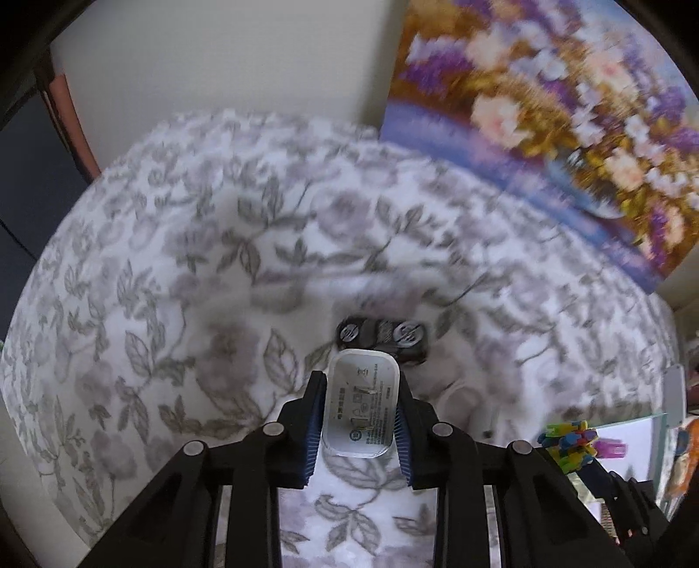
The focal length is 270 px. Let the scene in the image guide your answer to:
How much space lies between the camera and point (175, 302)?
0.21 metres

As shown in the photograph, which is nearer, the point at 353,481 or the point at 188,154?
the point at 353,481

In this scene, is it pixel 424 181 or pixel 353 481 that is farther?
pixel 424 181

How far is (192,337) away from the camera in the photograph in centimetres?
19.9

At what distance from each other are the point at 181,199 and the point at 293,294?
0.700 feet

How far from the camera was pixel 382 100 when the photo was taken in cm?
32.9

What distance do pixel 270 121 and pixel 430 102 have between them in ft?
0.83

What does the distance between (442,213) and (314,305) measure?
18.0 centimetres

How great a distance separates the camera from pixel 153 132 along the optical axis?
13.64 inches

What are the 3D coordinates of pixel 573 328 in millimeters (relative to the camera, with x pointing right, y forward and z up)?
(253, 232, -24)

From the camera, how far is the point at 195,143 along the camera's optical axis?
12.52 inches

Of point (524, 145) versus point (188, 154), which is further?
point (188, 154)

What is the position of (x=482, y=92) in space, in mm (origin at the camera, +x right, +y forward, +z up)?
(158, 223, 265)

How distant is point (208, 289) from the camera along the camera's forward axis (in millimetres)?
219

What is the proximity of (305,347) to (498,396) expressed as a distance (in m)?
0.17

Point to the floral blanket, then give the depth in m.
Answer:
(174, 306), 0.204 m

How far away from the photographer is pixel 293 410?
0.279 feet

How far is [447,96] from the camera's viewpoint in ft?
0.81
